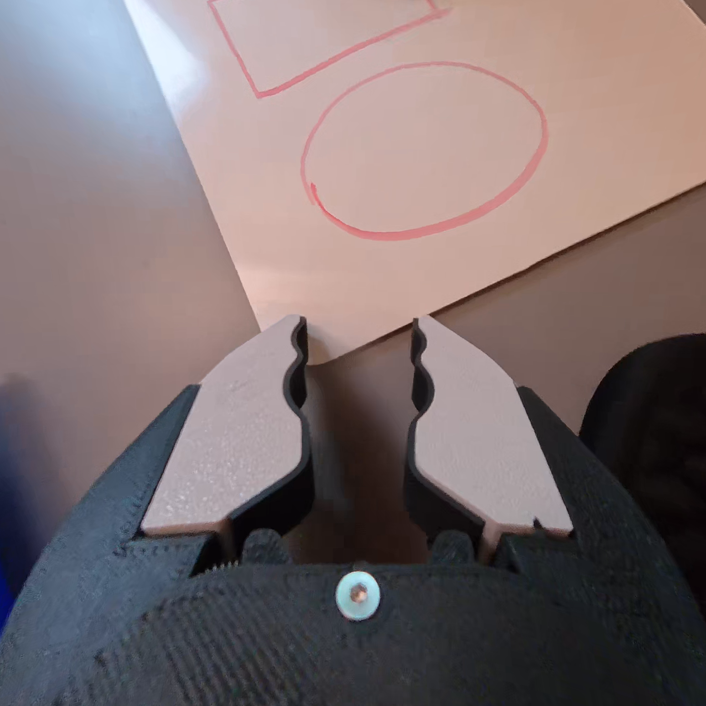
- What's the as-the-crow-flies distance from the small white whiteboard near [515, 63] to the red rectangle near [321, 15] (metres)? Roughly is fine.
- 0.10 meters
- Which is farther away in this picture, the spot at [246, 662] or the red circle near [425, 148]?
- the red circle near [425, 148]
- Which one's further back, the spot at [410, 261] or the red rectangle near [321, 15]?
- the red rectangle near [321, 15]
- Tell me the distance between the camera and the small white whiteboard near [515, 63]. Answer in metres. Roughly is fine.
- 0.16 meters
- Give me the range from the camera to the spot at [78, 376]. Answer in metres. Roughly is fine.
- 0.16 meters
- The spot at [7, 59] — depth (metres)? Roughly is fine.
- 0.19 meters
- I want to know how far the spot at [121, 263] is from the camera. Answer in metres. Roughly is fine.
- 0.16 meters
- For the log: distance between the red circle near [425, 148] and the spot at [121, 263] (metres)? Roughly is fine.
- 0.14 meters
